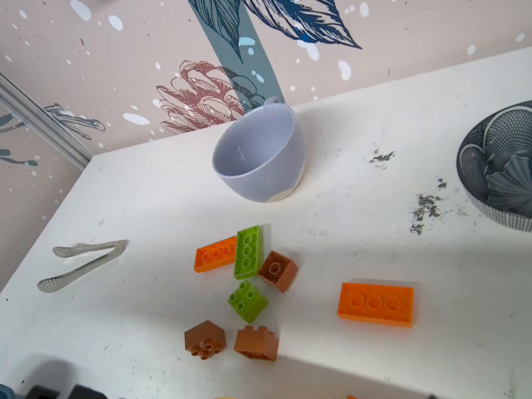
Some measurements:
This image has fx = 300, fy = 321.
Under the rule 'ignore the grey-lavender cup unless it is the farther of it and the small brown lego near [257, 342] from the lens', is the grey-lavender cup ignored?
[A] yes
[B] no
B
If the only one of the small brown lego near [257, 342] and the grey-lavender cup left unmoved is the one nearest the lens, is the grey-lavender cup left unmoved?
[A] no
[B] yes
A
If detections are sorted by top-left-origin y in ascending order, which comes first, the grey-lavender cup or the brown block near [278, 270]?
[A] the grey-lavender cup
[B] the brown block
A
